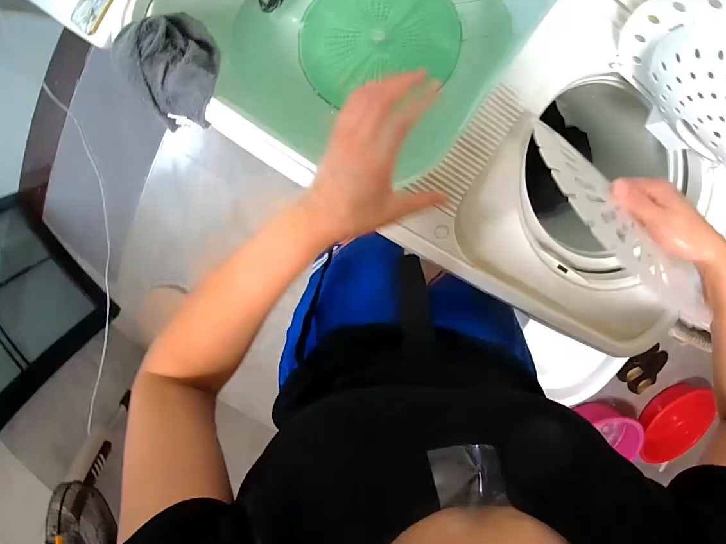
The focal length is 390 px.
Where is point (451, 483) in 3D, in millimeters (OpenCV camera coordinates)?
(42, 116, 189)

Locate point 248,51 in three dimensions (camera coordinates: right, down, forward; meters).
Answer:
(-0.243, -0.409, 0.650)

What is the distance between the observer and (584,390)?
1024 mm

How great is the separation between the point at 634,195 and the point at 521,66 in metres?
0.169

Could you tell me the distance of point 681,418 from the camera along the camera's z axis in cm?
147.0

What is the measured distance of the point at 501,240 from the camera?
39.8cm

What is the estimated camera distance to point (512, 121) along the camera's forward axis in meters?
0.342

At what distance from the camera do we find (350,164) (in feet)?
0.987

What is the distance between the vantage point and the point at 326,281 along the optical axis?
53.0 centimetres

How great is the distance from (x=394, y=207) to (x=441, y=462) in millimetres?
203

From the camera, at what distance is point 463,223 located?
1.308ft

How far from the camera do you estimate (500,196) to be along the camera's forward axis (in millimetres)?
384

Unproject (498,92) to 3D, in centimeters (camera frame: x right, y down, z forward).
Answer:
(12.6, -17.5, 33.6)

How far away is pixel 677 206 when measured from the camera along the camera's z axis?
9.81 inches
